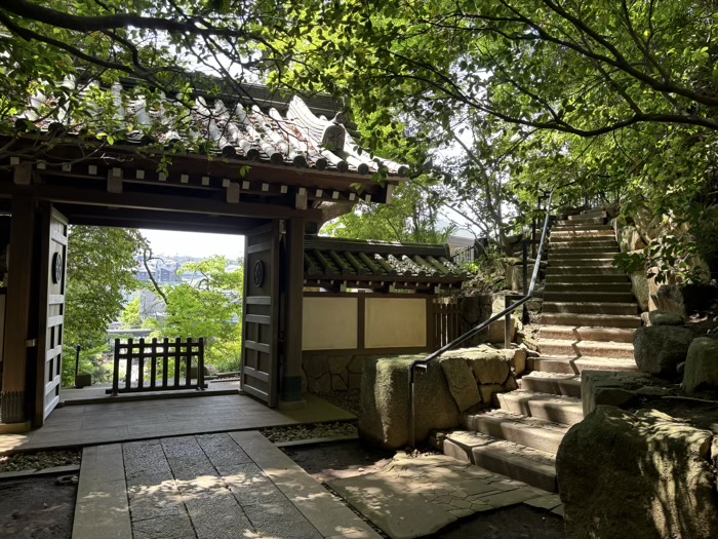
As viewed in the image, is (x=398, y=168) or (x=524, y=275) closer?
(x=398, y=168)

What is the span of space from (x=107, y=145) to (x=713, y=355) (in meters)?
6.01

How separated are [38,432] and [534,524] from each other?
556 cm

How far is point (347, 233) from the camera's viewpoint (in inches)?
695

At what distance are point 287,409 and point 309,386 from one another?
3.91 ft

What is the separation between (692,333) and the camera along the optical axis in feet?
15.1

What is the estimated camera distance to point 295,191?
6867 mm

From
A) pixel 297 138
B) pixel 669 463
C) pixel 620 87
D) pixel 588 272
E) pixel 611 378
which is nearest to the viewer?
pixel 669 463

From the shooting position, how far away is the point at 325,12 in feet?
11.9

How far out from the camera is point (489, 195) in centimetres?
1211

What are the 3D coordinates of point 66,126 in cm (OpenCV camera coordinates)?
(-284, -138, 444)

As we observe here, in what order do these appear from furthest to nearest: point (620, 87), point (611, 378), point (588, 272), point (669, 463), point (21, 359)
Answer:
point (588, 272) → point (21, 359) → point (611, 378) → point (620, 87) → point (669, 463)

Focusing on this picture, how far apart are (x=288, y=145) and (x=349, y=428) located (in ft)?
13.5

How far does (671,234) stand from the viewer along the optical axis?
6562 mm

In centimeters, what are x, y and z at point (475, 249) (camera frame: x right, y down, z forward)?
(423, -71, 1666)

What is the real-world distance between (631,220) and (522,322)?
3.20 meters

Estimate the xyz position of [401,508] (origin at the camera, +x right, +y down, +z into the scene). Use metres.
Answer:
(0.34, 1.94, 3.71)

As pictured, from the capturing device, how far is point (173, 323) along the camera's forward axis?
42.9ft

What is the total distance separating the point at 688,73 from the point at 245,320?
711cm

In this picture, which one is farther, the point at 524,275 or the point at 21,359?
the point at 524,275

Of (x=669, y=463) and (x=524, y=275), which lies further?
(x=524, y=275)

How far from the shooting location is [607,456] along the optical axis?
2.70 metres

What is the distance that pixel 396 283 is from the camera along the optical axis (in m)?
8.53
